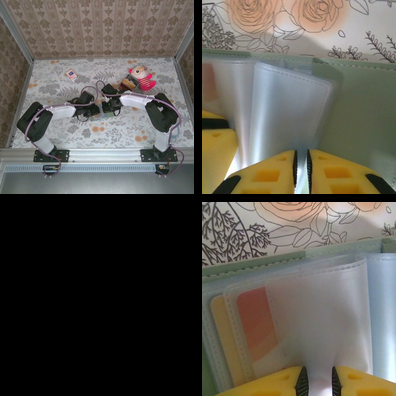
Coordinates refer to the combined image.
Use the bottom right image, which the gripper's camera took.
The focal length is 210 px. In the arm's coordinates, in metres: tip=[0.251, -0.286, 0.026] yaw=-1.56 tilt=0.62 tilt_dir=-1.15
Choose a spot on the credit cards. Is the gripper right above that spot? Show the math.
Credit cards: pixel (256, 325)
Spot straight below the gripper: (317, 374)
Error right in the picture ≈ -0.025 m
Error up in the picture ≈ 0.027 m
Picture right, in the arm's axes = (cos(yaw), sin(yaw)) = (cos(-1.56), sin(-1.56)) = (0.011, -1.000)
Picture up, in the arm's axes = (-sin(yaw), cos(yaw)) = (1.000, 0.011)
Move = error right × picture right + error up × picture up = -0.025 × (0.011, -1.000) + 0.027 × (1.000, 0.011) = (0.027, 0.025) m
Goal = tip + move = (0.251, -0.286) + (0.027, 0.025) = (0.278, -0.261) m
Distance to move = √(0.027² + 0.025²) = 0.037 m
Lined up (within 0.02 m)? 0.037 ≥ 0.02, so no
